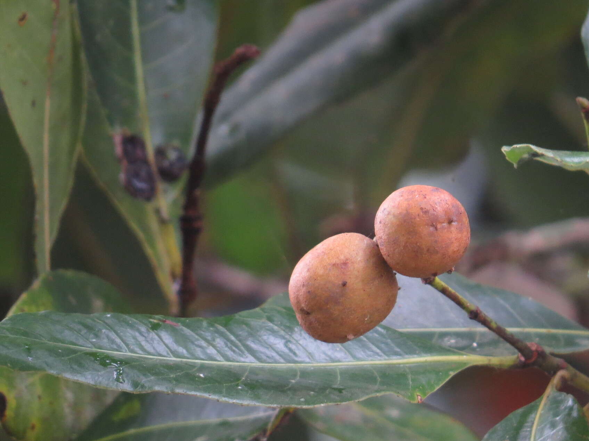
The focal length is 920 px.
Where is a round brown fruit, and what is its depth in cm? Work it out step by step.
Position in the image: (342, 288)
Endpoints: (306, 331), (377, 246)
Apparent span = sqrt((377 - 306)^2 + (331 - 246)^2) = 111 px
True span ≈ 2.1 cm
Depth = focal length * true span / apparent span = 920 * 2.1 / 111 = 17.4 cm
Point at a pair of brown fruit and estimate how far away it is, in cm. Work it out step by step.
Position in the image: (368, 265)
Endpoints: (299, 320), (460, 203)
Apparent span = sqrt((460 - 299)^2 + (320 - 203)^2) = 199 px
True span ≈ 3.8 cm
Depth = focal length * true span / apparent span = 920 * 3.8 / 199 = 17.6 cm
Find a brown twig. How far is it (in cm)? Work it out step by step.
Position in the image: (199, 170)
Endpoints: (180, 313), (240, 47)
Apparent span = sqrt((240 - 180)^2 + (313 - 47)^2) = 273 px
True span ≈ 7.2 cm
Depth = focal length * true span / apparent span = 920 * 7.2 / 273 = 24.3 cm
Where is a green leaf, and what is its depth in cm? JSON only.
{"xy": [472, 333], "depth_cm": 21.9}
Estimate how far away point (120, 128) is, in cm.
25.8
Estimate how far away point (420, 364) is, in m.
0.196
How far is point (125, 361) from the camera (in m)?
0.176
